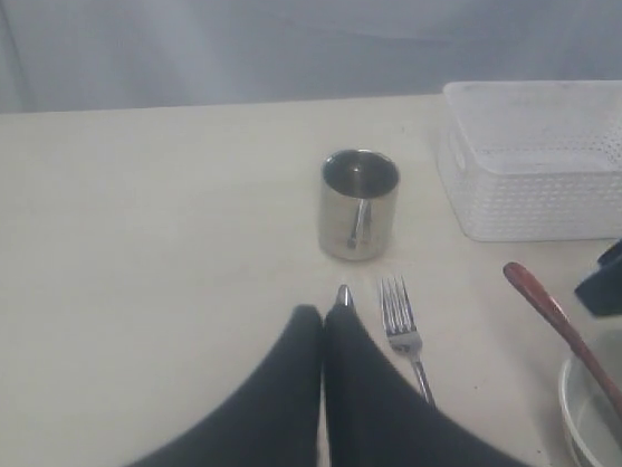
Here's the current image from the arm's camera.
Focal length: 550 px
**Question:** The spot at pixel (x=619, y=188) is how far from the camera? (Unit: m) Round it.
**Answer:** roughly 0.47m

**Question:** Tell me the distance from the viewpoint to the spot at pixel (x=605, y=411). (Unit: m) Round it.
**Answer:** roughly 0.39m

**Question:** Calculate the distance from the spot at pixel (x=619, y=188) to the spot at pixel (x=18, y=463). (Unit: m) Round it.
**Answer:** roughly 0.50m

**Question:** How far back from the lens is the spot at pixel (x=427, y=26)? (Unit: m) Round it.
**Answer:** roughly 1.02m

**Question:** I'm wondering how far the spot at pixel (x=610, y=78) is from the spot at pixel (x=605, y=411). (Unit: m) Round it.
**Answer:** roughly 0.99m

